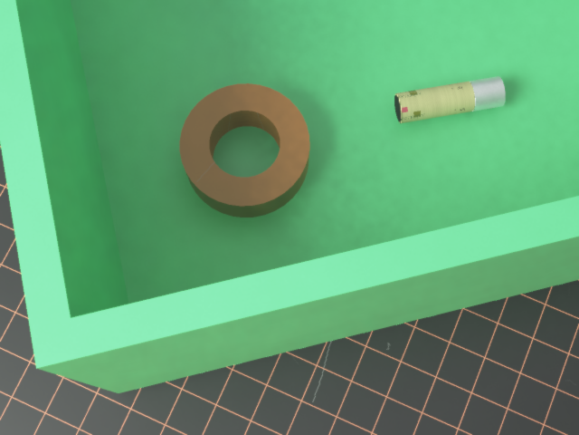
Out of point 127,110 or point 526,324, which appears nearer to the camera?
point 526,324

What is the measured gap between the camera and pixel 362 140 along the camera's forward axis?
0.390 m

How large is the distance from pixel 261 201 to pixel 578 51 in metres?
0.176

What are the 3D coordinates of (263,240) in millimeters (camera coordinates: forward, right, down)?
(377, -12, 11)

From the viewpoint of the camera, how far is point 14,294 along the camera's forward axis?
0.375 meters

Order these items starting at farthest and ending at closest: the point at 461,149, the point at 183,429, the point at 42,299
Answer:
the point at 461,149
the point at 183,429
the point at 42,299

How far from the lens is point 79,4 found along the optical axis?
1.345ft

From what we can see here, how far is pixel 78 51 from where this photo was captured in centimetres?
39.6

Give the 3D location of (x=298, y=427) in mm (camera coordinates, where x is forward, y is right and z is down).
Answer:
(359, 4, 92)

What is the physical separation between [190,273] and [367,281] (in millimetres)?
139

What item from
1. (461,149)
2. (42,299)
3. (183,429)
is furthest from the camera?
(461,149)

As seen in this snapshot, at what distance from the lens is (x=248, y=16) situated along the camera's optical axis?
40.8 centimetres

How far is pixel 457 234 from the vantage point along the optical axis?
25.7 centimetres

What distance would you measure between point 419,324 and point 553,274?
0.067 metres

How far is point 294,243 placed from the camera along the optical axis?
1.236 ft

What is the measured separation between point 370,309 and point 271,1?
0.599 ft

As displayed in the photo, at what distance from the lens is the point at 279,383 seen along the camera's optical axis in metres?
0.364

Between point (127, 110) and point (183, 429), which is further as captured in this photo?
point (127, 110)

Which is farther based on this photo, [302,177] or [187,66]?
[187,66]

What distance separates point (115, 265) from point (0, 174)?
82mm

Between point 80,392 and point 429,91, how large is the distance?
0.685 feet

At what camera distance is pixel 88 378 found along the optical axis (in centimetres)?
29.4

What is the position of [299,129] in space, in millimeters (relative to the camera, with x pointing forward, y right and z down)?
(371, 5, -40)
